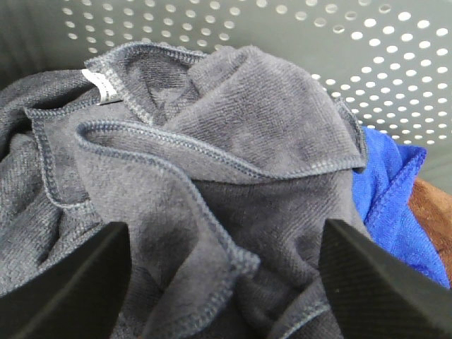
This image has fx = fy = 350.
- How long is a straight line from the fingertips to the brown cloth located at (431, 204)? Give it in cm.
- 18.2 cm.
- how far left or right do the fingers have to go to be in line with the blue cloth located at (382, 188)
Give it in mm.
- Right by 96 mm.
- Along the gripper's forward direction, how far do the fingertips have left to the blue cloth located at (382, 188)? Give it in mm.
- 86 mm.
